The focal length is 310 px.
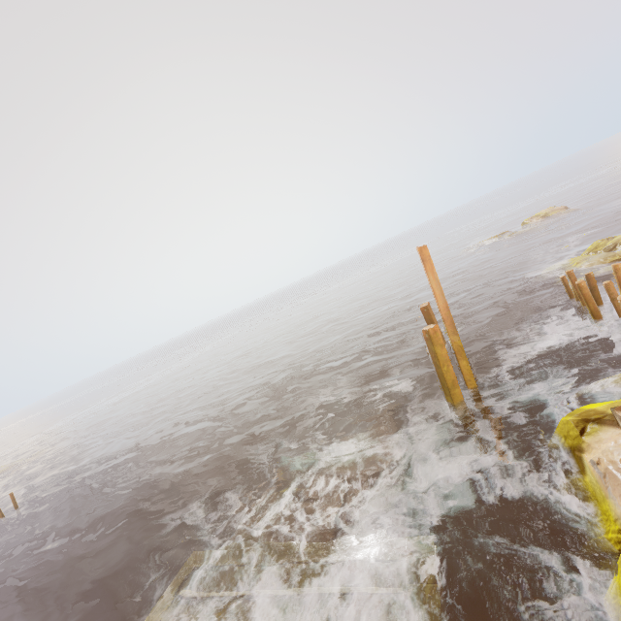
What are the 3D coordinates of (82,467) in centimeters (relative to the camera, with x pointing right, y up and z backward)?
(-1913, -1318, -2611)

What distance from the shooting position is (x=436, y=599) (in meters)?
5.32

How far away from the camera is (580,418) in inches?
262

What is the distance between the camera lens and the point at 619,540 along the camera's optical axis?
475 cm

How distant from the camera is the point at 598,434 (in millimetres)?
6098

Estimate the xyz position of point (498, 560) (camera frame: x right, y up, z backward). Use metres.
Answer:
(3.76, -5.00, -6.22)

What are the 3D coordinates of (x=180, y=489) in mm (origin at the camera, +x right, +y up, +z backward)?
(-6196, -8563, -14852)

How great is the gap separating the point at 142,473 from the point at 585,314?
24.5 meters

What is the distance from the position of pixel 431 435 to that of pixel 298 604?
21.1ft

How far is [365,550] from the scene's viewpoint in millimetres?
6805

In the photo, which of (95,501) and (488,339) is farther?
(95,501)

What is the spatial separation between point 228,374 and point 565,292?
3204 centimetres

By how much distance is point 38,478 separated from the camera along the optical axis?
95.2 ft

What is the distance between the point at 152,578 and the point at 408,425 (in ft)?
32.4

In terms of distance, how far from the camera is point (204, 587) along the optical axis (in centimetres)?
780

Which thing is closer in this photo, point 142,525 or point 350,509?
point 350,509

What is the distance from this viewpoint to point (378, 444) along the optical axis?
10609mm

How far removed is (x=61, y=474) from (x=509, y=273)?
4140 centimetres

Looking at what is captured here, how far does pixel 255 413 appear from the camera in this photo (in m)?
20.1

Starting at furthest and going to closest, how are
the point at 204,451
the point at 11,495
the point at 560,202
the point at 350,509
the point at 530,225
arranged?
the point at 560,202 → the point at 530,225 → the point at 11,495 → the point at 204,451 → the point at 350,509

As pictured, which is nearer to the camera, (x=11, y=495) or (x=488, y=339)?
(x=488, y=339)

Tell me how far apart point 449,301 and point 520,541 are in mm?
20771

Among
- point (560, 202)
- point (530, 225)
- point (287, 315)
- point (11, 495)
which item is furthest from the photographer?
point (287, 315)
